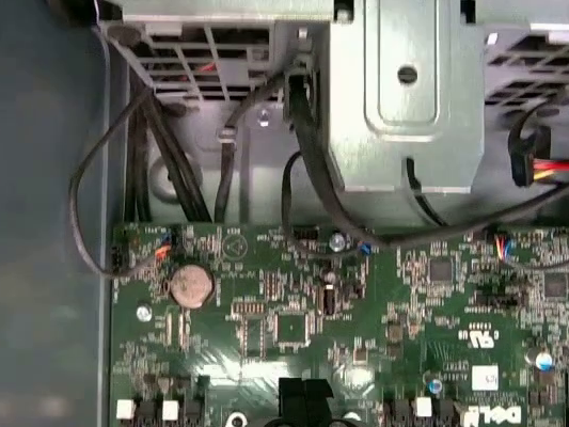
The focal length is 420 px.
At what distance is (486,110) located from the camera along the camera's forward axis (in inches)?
8.87

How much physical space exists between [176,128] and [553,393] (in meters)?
0.23

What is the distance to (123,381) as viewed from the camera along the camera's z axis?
0.20m

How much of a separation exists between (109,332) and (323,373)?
0.352ft

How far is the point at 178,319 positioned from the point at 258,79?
0.392 ft

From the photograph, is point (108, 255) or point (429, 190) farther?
point (108, 255)

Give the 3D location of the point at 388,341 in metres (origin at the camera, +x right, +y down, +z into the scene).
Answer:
(0.051, 0.063, 0.209)

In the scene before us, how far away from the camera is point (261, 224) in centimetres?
20.9

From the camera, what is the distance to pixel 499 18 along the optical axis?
0.444 ft

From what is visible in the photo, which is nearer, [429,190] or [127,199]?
[429,190]

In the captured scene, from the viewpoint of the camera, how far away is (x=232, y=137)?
221 mm

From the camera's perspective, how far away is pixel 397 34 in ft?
0.43

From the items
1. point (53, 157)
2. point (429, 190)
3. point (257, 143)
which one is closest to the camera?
point (429, 190)

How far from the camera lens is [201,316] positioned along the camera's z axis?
205 millimetres

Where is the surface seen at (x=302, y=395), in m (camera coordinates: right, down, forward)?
(0.006, 0.059, 0.135)

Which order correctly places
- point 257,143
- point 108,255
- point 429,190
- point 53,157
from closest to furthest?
point 429,190, point 53,157, point 108,255, point 257,143

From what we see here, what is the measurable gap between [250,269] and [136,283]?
0.06 metres

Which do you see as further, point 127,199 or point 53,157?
point 127,199

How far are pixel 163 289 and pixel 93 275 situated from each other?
3.2 cm

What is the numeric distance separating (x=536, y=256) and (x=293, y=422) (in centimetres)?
16.4

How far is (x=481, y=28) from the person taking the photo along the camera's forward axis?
13.3cm

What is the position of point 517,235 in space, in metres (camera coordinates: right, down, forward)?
(0.117, 0.011, 0.214)

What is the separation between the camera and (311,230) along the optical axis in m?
0.21
